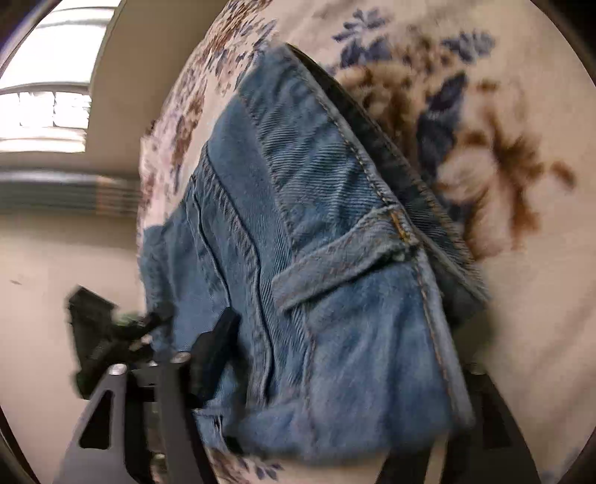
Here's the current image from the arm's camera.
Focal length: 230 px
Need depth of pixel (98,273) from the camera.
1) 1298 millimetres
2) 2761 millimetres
1)
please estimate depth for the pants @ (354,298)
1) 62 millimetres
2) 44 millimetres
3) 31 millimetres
1)
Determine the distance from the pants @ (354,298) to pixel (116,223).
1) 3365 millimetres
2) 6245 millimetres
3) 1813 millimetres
3)
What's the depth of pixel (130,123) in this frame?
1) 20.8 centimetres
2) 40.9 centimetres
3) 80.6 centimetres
3)
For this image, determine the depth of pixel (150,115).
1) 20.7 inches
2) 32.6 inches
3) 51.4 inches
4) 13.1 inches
2)
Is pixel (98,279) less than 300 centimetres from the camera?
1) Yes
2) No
1)
